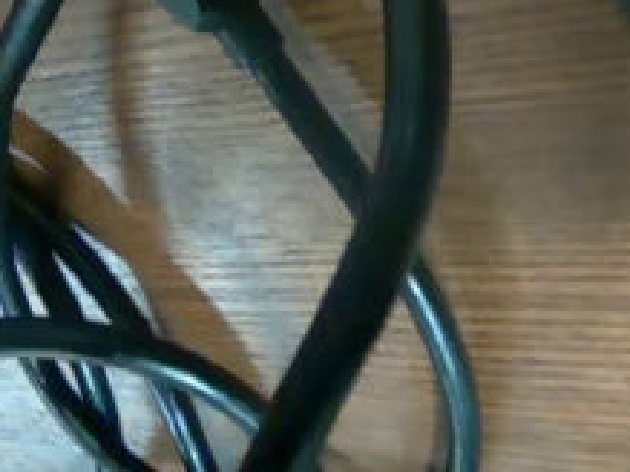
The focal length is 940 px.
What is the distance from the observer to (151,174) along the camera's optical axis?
163 millimetres

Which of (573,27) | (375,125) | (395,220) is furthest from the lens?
(375,125)

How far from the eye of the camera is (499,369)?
0.148 m

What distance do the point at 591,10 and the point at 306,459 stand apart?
6.6cm

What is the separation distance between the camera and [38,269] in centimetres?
17.3

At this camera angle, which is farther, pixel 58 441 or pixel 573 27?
pixel 58 441

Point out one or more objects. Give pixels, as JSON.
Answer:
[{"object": "cables", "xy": [381, 156]}]

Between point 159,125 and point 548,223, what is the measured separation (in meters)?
0.066

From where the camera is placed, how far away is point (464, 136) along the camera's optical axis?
0.428 ft

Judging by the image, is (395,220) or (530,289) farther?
(530,289)

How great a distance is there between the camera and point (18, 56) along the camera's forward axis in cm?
14.0

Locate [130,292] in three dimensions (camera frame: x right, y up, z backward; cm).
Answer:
(-3.5, -1.0, -18.0)

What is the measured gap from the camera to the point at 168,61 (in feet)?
0.489

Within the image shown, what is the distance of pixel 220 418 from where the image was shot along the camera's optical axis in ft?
0.595

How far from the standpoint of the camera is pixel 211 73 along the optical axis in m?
0.146

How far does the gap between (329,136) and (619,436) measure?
64 millimetres

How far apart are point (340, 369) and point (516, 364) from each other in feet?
0.237

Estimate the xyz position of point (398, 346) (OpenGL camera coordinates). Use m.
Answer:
(0.014, -0.018, -0.155)
